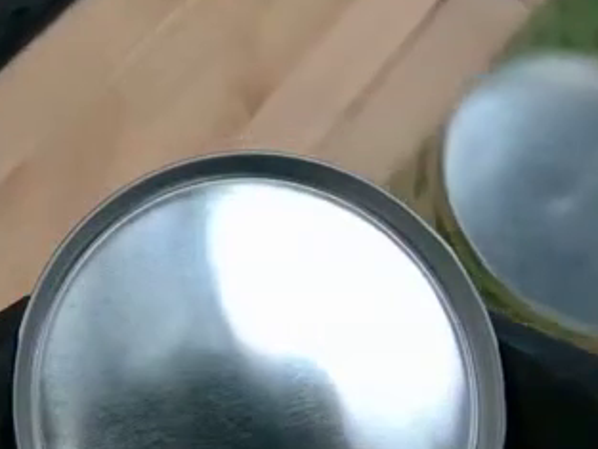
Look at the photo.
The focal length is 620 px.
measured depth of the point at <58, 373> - 8.4 centimeters
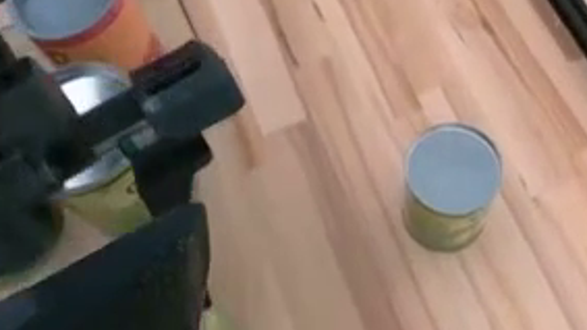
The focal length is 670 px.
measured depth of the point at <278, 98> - 60.2 centimeters
